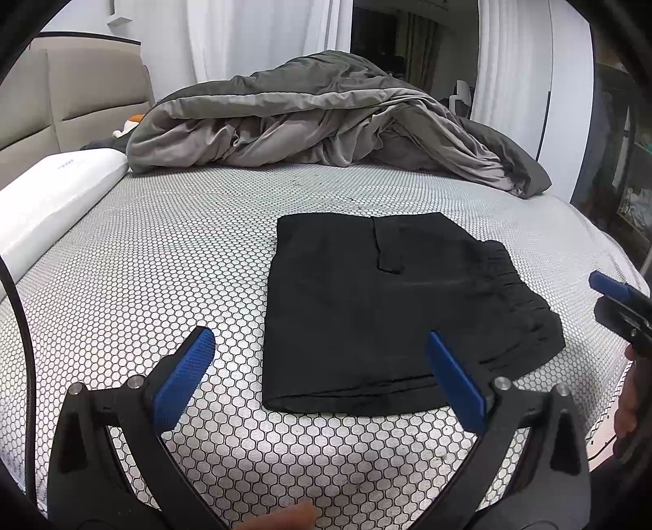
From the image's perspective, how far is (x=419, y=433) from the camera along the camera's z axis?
0.617ft

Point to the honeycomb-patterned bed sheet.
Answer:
(163, 261)

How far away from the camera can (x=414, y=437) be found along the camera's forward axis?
18.6 cm

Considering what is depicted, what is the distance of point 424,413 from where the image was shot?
206mm

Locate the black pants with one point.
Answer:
[379,310]

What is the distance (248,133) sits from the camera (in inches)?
26.57

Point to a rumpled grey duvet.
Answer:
(326,122)

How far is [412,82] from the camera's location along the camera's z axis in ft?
10.018

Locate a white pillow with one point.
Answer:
(53, 192)
